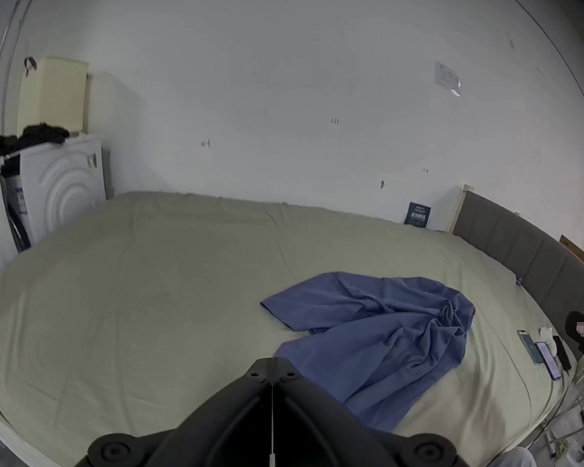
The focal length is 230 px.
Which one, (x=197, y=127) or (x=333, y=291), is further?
(x=197, y=127)

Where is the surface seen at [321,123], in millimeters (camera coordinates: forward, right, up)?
(1081, 160, 571)

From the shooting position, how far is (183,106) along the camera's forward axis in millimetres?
982

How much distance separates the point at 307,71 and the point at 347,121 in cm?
32.9

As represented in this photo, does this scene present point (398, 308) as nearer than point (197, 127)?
Yes

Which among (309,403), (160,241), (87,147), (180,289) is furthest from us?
(87,147)

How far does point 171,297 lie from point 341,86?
1.194 m

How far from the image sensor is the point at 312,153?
44.92 inches

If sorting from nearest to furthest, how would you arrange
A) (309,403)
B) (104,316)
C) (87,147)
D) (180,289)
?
(309,403) → (104,316) → (180,289) → (87,147)

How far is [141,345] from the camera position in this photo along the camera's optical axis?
26.5 centimetres

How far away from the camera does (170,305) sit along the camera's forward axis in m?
0.356

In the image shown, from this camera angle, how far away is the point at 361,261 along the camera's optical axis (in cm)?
65.3

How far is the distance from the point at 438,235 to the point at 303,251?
35.92 inches

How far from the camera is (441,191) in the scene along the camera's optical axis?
125.6cm

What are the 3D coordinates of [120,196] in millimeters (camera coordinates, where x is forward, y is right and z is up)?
(856, -805, 206)

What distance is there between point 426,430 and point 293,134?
1.205 metres

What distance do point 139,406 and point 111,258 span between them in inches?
15.53

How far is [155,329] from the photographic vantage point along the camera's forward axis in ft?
0.986

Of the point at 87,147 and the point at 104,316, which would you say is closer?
the point at 104,316

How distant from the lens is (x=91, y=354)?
0.706ft

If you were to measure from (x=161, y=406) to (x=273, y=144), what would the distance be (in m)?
1.142

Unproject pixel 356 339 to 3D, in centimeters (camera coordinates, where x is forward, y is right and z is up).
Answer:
(34.3, 11.4, -17.6)

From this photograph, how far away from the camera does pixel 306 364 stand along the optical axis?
293mm
